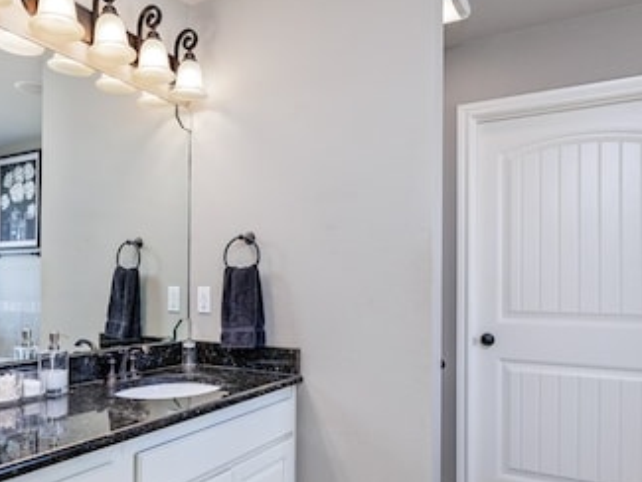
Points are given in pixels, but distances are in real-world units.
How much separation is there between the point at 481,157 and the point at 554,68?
497 mm

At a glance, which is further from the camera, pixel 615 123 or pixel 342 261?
pixel 615 123

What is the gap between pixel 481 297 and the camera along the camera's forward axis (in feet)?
9.45

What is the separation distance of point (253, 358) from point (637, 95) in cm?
203

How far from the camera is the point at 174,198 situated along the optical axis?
7.72 ft

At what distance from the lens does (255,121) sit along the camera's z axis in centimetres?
226

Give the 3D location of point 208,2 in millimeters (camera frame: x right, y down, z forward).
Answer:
(-506, -1027, 2429)

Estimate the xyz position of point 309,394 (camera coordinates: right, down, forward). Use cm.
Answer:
(-6, 60, 209)

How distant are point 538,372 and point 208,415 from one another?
1.82 m

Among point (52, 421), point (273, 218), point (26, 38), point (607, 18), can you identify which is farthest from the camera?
point (607, 18)

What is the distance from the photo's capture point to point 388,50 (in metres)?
2.05

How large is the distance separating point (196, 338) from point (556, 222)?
178 cm

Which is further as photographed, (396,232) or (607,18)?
(607,18)

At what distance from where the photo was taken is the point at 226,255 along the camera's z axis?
2.29m

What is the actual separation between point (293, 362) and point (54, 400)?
887 mm

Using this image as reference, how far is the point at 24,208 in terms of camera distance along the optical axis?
5.74ft

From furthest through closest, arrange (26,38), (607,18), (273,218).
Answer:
(607,18) > (273,218) > (26,38)

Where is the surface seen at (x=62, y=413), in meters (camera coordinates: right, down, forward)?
(-0.72, 0.48, 1.41)

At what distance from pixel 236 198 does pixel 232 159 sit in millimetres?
169

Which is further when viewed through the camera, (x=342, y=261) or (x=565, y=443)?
(x=565, y=443)

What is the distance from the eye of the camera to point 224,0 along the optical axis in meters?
2.39

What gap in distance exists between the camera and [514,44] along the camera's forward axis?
2.85 meters

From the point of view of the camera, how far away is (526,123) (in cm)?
285
